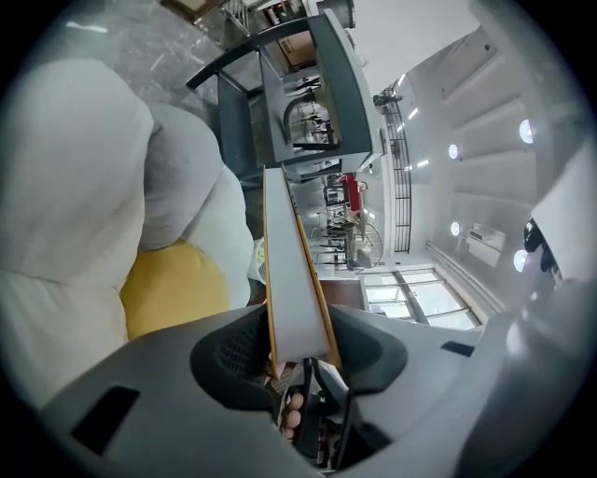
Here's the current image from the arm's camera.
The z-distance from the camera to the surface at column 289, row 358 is 8 centimetres.
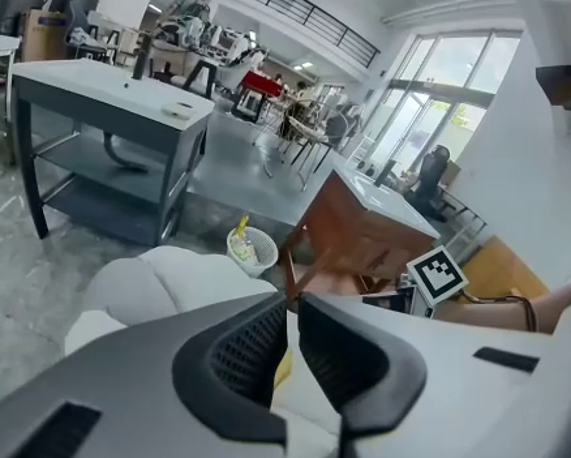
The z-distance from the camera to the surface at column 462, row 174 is 271 centimetres.
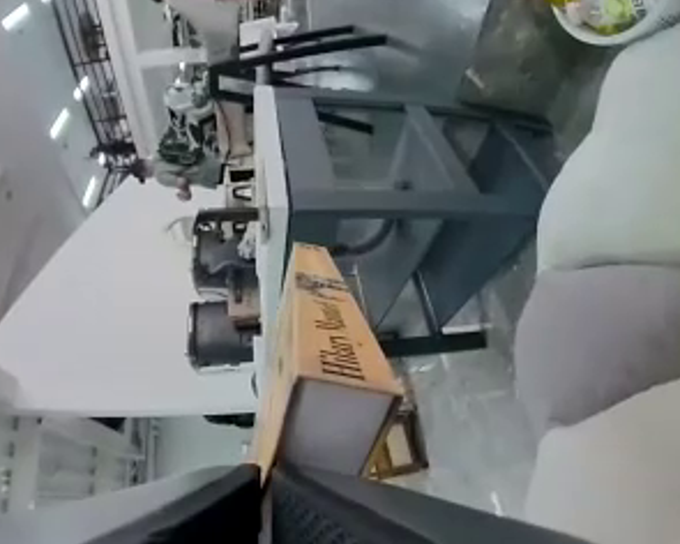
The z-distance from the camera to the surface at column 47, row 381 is 216 centimetres.
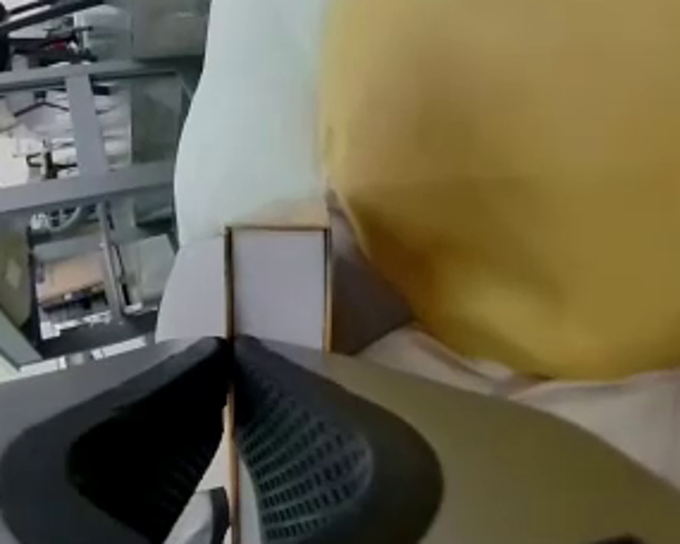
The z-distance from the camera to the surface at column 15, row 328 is 64 centimetres.
